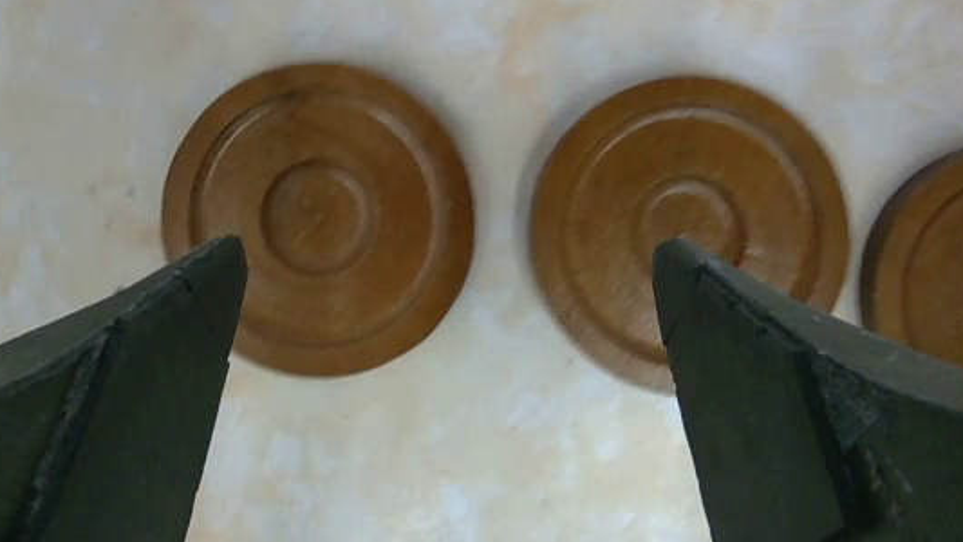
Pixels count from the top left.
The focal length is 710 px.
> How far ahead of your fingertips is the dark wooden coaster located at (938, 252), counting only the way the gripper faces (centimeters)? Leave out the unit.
5.3
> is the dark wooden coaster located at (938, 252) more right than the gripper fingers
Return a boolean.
True
